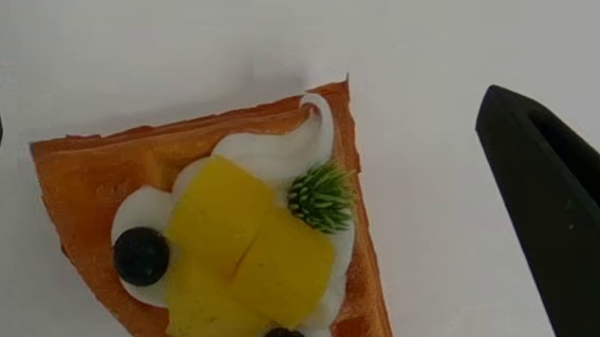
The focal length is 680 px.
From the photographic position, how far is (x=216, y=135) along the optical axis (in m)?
0.17

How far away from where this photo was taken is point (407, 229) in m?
0.21

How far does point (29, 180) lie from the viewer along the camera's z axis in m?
0.20

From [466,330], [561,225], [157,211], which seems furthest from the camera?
[466,330]

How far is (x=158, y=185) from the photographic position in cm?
16.6

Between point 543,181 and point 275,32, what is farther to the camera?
point 275,32

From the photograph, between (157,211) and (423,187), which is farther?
(423,187)

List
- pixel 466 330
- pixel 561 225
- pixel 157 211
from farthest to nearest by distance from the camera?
pixel 466 330
pixel 157 211
pixel 561 225

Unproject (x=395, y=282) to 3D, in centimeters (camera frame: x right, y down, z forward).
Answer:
(2.7, 3.3, 20.8)

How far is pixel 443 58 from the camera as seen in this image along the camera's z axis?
21.7 centimetres

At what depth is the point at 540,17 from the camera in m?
0.22

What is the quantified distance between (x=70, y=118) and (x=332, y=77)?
8.3 centimetres

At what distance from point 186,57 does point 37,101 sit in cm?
4.9

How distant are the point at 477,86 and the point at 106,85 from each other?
0.12 metres

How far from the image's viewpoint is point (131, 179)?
16.6 cm

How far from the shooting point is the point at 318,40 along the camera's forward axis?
0.705 ft

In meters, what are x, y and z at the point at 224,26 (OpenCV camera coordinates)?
(-0.024, -0.045, 0.213)

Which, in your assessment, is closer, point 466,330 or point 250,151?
point 250,151

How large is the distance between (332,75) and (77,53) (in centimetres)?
8.1

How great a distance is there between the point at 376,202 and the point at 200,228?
7.5 centimetres

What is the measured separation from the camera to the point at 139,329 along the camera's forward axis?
0.16 meters

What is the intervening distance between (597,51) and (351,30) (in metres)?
0.07

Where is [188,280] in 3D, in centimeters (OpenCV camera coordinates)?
(-2.6, 2.5, 15.3)
